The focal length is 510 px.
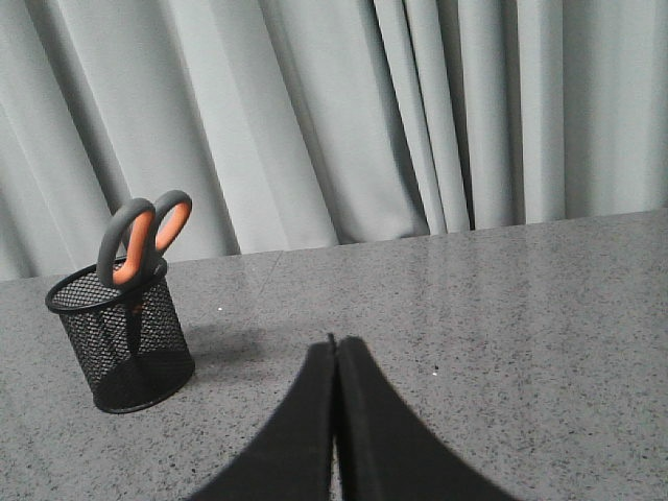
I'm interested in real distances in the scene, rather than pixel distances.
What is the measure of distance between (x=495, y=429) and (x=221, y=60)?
1.512 ft

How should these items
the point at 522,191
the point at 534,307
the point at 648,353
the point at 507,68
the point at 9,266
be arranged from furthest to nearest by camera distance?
the point at 9,266 > the point at 522,191 > the point at 507,68 > the point at 534,307 > the point at 648,353

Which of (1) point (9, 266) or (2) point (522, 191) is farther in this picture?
(1) point (9, 266)

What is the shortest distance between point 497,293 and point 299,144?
0.942 feet

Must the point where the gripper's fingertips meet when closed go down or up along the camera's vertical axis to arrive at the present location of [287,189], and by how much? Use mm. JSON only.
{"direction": "up", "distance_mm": 92}

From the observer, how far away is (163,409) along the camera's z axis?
1.296 ft

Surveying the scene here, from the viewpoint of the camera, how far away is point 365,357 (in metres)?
0.101

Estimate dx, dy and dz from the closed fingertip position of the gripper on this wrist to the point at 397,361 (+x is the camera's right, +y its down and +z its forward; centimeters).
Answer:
(4.6, 6.4, 28.5)

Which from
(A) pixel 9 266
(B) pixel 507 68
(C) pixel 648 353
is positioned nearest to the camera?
(C) pixel 648 353

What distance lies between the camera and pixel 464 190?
62.8cm

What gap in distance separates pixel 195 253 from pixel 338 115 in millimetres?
260

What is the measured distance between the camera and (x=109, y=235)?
0.321m

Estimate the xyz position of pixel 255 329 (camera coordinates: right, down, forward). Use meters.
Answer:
(-0.078, 0.085, 0.484)

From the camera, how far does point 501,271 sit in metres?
0.505

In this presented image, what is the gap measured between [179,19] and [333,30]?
0.558 ft

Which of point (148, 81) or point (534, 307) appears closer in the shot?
point (534, 307)

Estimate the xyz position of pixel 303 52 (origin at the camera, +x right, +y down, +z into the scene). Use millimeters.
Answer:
(-40, -215, 590)

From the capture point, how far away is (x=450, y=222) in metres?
0.626

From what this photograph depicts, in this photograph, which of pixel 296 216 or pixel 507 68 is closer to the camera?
pixel 507 68

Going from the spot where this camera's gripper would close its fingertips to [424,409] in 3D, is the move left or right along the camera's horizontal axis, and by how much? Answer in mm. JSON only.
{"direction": "right", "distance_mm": 58}

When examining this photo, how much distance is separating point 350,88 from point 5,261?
20.96 inches

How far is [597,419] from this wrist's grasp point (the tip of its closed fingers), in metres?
0.265

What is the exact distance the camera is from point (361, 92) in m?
0.593

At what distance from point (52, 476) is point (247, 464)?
0.358 metres

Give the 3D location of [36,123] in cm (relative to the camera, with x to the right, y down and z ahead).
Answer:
(-35.9, -13.8, 61.3)

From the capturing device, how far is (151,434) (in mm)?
372

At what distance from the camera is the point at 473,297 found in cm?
46.9
